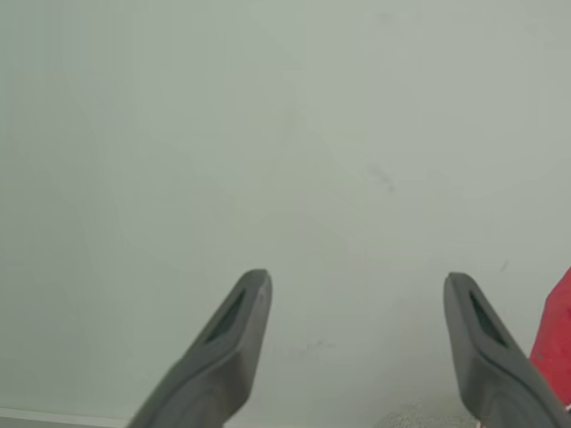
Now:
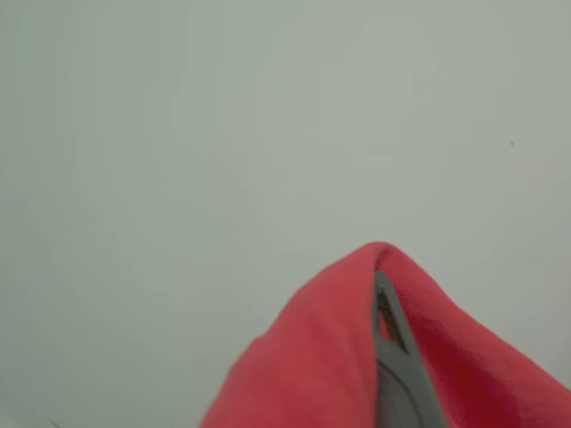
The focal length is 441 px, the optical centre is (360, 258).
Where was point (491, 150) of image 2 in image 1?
[358, 12]
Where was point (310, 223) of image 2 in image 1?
[83, 45]
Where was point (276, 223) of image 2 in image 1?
[29, 31]
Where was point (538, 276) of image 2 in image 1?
[380, 199]
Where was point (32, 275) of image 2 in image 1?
out of view
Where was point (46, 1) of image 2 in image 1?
out of view
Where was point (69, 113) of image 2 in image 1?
out of view
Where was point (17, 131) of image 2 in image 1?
out of view
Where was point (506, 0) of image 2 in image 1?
out of view
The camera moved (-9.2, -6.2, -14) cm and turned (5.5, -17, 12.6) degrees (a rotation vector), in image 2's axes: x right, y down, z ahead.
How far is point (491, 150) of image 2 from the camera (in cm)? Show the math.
Match in image 1: (358, 12)
Lens distortion: small
With the camera's turn undone = (358, 12) rotated by (-5.5, 17, -12.6) degrees = (439, 51)
Shift in y = 51 − 150 = -99 px
Pixels from centre = 51 − 258 = -207 px
Depth = (focal length × move down − pixels from centre × move ahead) ÷ shift = (441 × (-6.2) − (-207) × (-14)) ÷ (-99) = (-2734.2 − 2898) ÷ (-99) = -5632.2 ÷ (-99) = 56.9 cm
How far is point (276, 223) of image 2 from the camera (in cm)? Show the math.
Match in image 1: (29, 31)
Lens distortion: too large to triangulate
Estimated depth ≈ 64.1 cm
